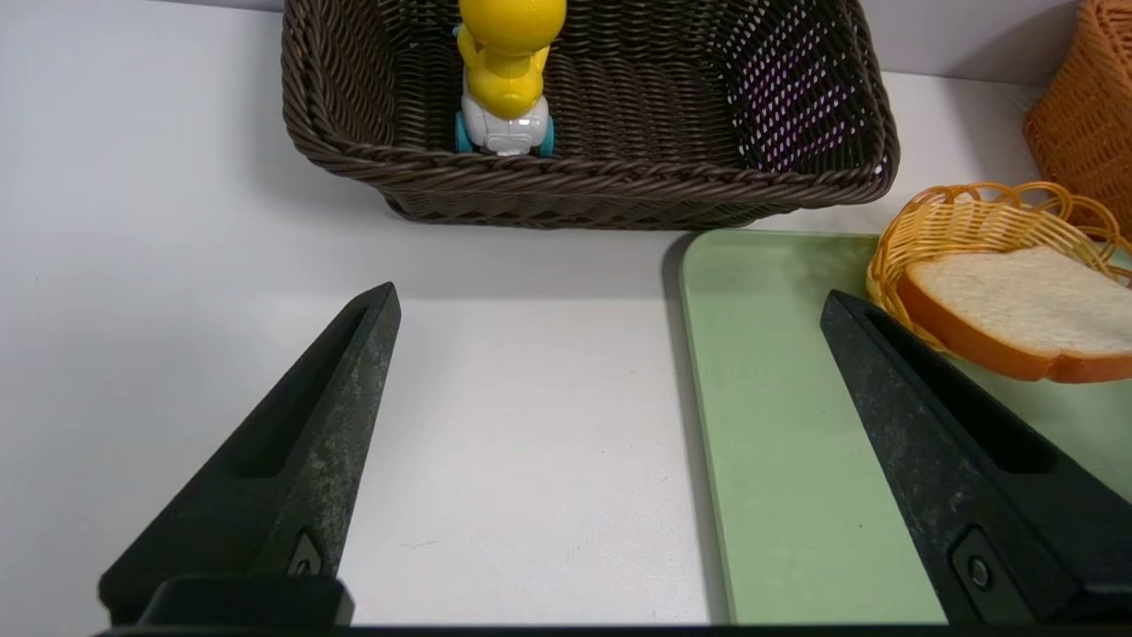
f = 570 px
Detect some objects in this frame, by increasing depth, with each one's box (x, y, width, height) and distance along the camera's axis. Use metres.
1. yellow toy figure: [454, 0, 112, 157], 0.277 m
2. bread slice: [898, 247, 234, 136], 0.301 m
3. green tray: [681, 231, 451, 393], 0.308 m
4. small yellow wicker basket: [867, 182, 265, 169], 0.368 m
5. dark brown wicker basket: [282, 0, 617, 229], 0.396 m
6. orange wicker basket: [1025, 0, 107, 239], 0.412 m

